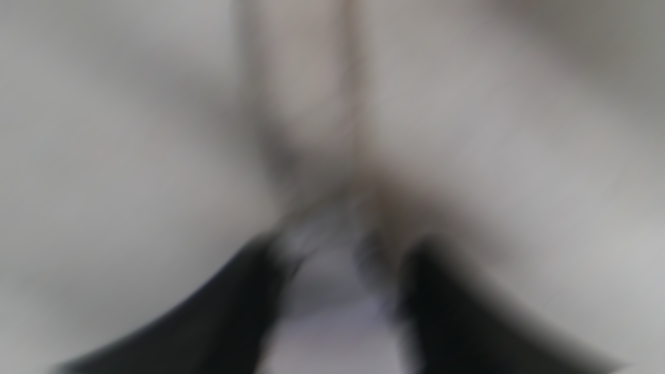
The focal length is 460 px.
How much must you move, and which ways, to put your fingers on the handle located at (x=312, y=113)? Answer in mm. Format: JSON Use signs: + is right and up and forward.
{"right_mm": -7, "up_mm": 44, "forward_mm": 0}
